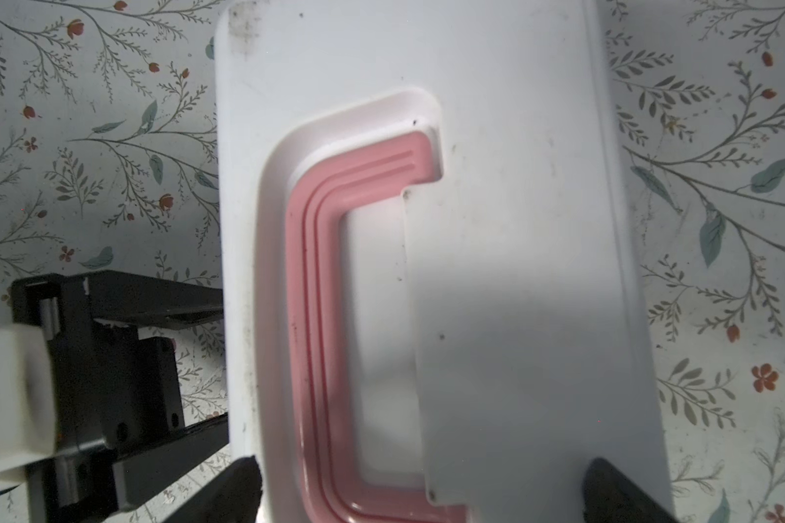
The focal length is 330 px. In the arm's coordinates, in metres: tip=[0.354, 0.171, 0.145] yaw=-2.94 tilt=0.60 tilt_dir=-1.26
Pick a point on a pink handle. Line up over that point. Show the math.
Pink handle: at (374, 520)
Going straight down, the gripper lands at: (419, 470)
Offset right in the image ≈ -0.015 m
Offset up in the image ≈ -0.017 m
Image right, in the arm's axes = (cos(yaw), sin(yaw)) = (cos(-2.94), sin(-2.94)) = (-0.980, -0.200)
Image up, in the arm's axes = (-sin(yaw), cos(yaw)) = (0.200, -0.980)
Move = offset right × image right + offset up × image up = -0.015 × (-0.980, -0.200) + (-0.017) × (0.200, -0.980) = (0.011, 0.020) m
Target = tip + move = (0.354, 0.171) + (0.011, 0.020) = (0.365, 0.191) m
Distance to move = √(0.011² + 0.020²) = 0.023 m
Lined up to begin with (within 0.02 m)? 0.023 ≥ 0.02, so no
